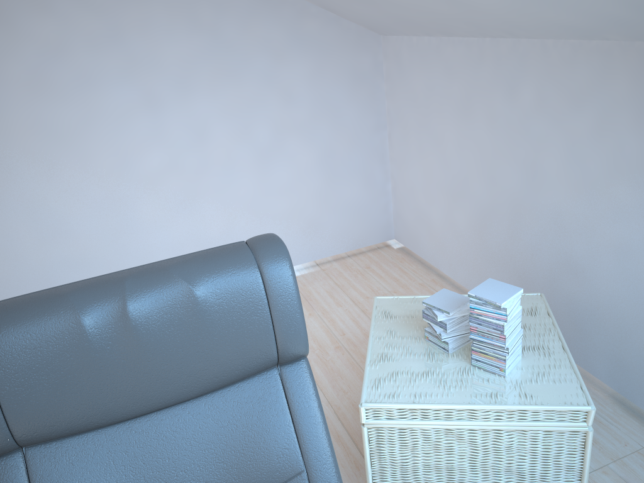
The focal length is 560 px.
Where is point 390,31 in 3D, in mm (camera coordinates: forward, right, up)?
(3418, 418, 1286)

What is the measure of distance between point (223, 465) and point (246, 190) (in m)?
2.60

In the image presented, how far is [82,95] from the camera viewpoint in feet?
10.3

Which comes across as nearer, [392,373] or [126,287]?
[126,287]

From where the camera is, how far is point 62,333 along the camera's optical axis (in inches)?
44.6

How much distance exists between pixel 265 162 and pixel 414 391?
2.15 metres

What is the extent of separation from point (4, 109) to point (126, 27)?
79 centimetres

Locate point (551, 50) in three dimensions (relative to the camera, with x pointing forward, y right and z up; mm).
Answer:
(2328, 959, 797)

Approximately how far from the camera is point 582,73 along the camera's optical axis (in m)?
2.21

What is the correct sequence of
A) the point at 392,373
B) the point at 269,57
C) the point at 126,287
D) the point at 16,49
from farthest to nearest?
the point at 269,57, the point at 16,49, the point at 392,373, the point at 126,287

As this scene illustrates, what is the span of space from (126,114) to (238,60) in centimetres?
74

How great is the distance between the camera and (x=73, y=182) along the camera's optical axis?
327 centimetres

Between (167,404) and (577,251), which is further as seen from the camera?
(577,251)

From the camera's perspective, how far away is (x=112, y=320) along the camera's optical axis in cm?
116

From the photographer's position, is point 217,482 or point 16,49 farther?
point 16,49

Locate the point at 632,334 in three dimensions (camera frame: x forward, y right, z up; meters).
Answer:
(2.29, 1.28, -0.38)

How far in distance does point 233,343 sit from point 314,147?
2650 millimetres

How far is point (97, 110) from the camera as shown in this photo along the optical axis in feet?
10.5

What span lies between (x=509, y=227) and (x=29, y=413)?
7.83 feet

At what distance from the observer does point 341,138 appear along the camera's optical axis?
12.5ft

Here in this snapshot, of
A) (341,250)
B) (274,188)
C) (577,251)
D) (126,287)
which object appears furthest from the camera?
(341,250)

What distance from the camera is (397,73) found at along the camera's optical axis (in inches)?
141

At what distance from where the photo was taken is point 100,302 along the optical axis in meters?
1.17
